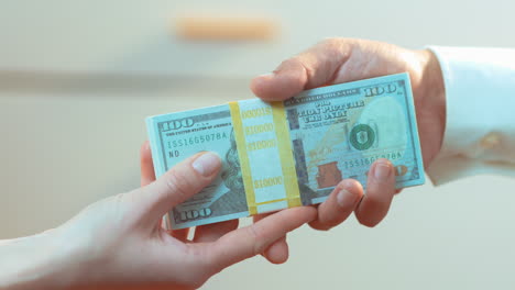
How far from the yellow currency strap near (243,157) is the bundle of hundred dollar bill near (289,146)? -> 1.1 inches
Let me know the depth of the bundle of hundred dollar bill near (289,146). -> 19.2 inches
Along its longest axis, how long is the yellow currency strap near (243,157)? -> 2.6 inches
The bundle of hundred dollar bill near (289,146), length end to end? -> 6.1 inches
